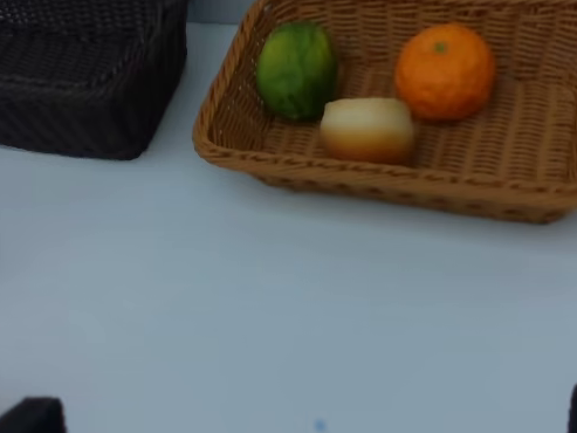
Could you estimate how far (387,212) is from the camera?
52.8 centimetres

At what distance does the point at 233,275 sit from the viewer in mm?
513

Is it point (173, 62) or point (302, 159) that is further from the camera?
point (173, 62)

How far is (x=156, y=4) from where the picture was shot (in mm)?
640

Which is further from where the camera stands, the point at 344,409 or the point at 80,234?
the point at 80,234

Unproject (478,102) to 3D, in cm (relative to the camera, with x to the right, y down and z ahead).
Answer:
(14.1, -8.5, 53.2)

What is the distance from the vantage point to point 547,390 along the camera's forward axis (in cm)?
42.4

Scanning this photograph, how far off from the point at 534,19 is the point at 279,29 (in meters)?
0.194

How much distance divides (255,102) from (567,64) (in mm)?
245

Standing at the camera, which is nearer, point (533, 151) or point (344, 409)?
point (344, 409)

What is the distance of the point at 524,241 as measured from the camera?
0.494 metres

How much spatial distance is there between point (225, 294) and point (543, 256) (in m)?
0.223

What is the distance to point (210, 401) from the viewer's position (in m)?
0.454

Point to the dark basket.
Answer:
[48,78]

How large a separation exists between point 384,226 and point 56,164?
289mm

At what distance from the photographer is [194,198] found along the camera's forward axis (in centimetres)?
56.6

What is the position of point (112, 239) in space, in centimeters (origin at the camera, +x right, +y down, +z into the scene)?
(-13.7, 1.8, 55.2)

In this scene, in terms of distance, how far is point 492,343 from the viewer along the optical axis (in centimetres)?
44.9

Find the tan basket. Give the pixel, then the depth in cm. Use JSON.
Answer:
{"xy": [412, 187], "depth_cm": 45.7}
